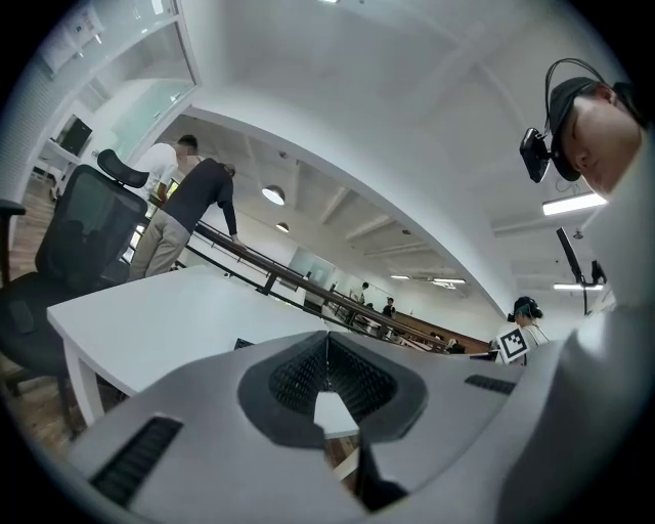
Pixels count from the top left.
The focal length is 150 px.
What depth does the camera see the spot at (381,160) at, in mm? 1513mm
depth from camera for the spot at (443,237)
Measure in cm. 167.7cm
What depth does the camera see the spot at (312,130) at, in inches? 52.6in
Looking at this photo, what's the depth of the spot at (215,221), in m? 4.536m
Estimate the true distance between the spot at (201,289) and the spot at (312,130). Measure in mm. 1721mm
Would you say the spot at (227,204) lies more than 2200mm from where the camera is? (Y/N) N
